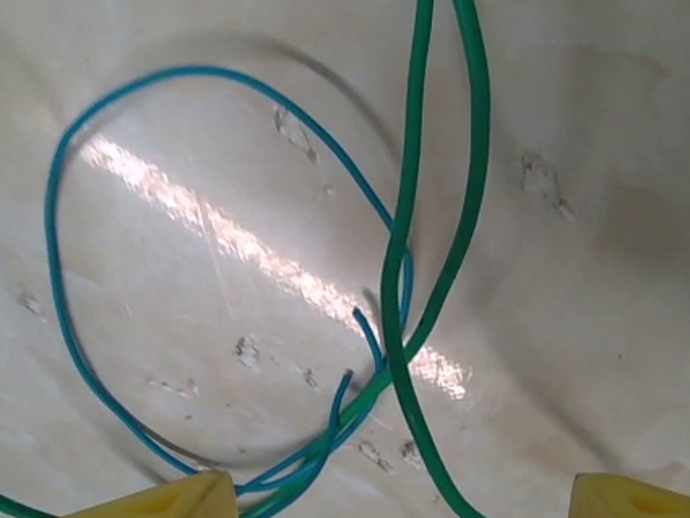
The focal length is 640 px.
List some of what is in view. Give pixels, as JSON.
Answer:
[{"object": "green cable", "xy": [439, 190]}]

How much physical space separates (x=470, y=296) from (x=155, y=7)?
8.8 centimetres

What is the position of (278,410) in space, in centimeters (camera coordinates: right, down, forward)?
(-1.6, 3.7, 15.6)

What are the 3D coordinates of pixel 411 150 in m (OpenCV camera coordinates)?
(0.014, -0.022, 0.129)

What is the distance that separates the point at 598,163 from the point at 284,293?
0.073 metres

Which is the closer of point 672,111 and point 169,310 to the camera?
point 672,111

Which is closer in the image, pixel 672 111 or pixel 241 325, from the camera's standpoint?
pixel 672 111

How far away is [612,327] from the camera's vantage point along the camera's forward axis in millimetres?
132

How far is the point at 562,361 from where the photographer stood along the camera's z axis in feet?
0.450

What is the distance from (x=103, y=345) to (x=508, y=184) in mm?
104

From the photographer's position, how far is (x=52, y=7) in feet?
0.447

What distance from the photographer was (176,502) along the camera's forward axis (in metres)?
0.082

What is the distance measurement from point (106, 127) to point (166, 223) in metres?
0.024

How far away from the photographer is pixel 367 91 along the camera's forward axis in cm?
12.8

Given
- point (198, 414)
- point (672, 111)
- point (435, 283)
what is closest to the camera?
point (672, 111)

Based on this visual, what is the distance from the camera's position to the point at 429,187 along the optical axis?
13.1 centimetres

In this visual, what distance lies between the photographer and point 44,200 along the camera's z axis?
0.151 metres

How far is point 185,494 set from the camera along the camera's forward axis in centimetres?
8.4
